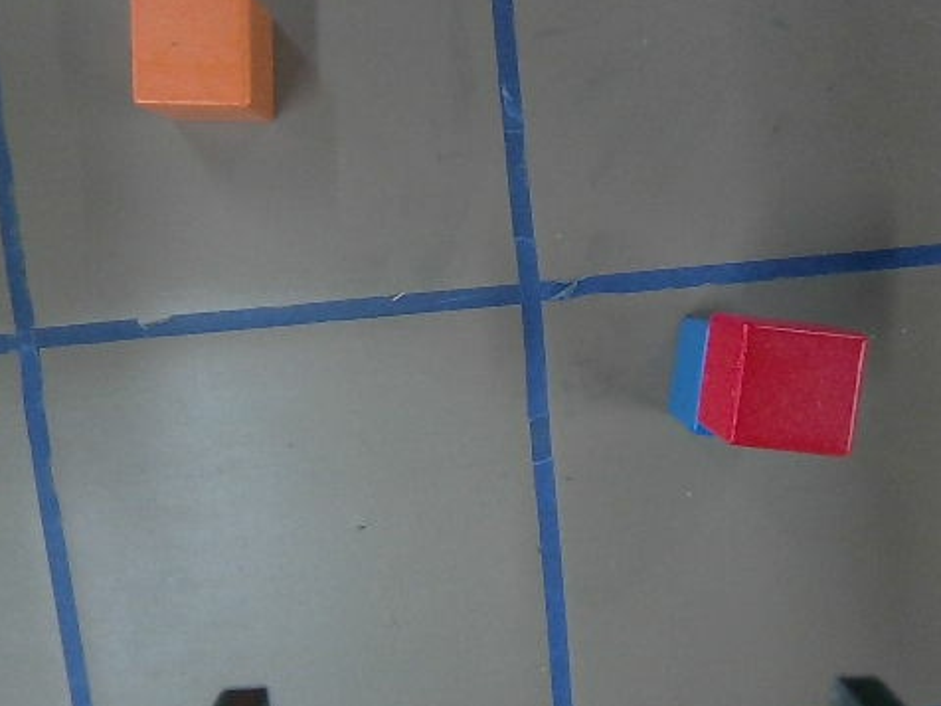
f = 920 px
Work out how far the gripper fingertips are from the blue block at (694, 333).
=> about 28.4 centimetres
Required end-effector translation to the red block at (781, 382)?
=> right 10.6 centimetres, up 3.2 centimetres and forward 20.1 centimetres
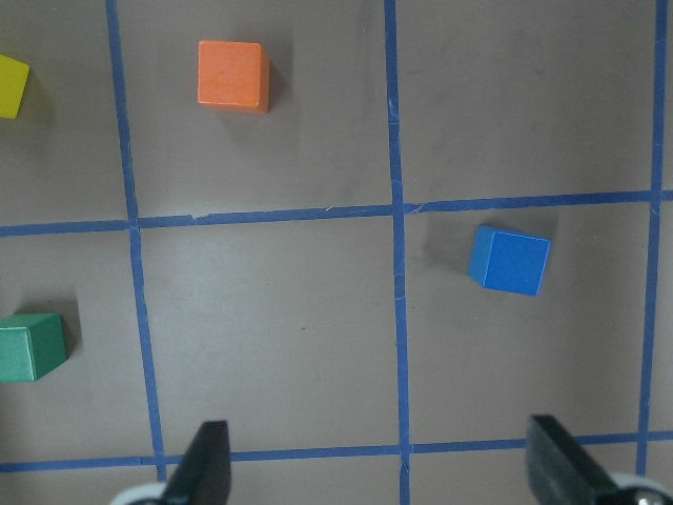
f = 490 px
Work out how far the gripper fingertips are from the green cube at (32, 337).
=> about 37.9 centimetres
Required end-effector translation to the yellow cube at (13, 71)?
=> left 28.5 centimetres, up 18.1 centimetres and forward 26.6 centimetres
